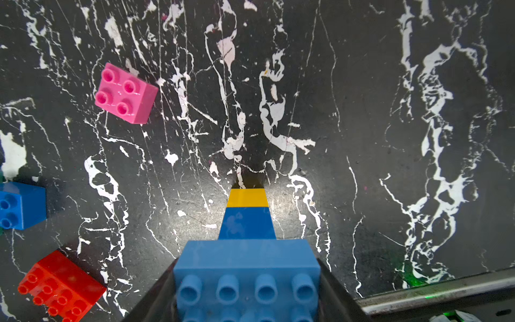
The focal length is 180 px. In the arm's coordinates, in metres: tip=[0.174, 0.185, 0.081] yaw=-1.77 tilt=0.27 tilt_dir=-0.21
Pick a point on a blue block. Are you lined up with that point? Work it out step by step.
Blue block: at (242, 280)
Where the gripper would land: (251, 266)
Error right in the picture ~ -0.004 m
Error up in the picture ~ 0.013 m (as if seen from straight overhead; perspective puts the point's pixel below the landing spot)
Picture right, in the arm's axes = (cos(yaw), sin(yaw)) = (cos(-1.77), sin(-1.77)) = (-0.198, -0.980)
Picture up, in the arm's axes = (-sin(yaw), cos(yaw)) = (0.980, -0.198)
Move = error right * picture right + error up * picture up = -0.004 * (-0.198, -0.980) + 0.013 * (0.980, -0.198) = (0.014, 0.001) m
Target = tip + move = (0.174, 0.185) + (0.014, 0.001) = (0.188, 0.186) m
Distance to move = sqrt(0.014**2 + 0.001**2) = 0.014 m
Lined up (within 0.02 m)? 0.014 < 0.02, so yes
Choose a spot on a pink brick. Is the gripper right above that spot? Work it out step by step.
Pink brick: at (126, 96)
Where the gripper would land: (251, 266)
Error right in the picture ~ -0.093 m
Error up in the picture ~ 0.087 m
Picture right, in the arm's axes = (cos(yaw), sin(yaw)) = (cos(-1.77), sin(-1.77)) = (-0.198, -0.980)
Picture up, in the arm's axes = (-sin(yaw), cos(yaw)) = (0.980, -0.198)
Move = error right * picture right + error up * picture up = -0.093 * (-0.198, -0.980) + 0.087 * (0.980, -0.198) = (0.104, 0.074) m
Target = tip + move = (0.174, 0.185) + (0.104, 0.074) = (0.278, 0.259) m
Distance to move = sqrt(0.104**2 + 0.074**2) = 0.128 m
Lined up (within 0.02 m)? 0.128 >= 0.02, so no
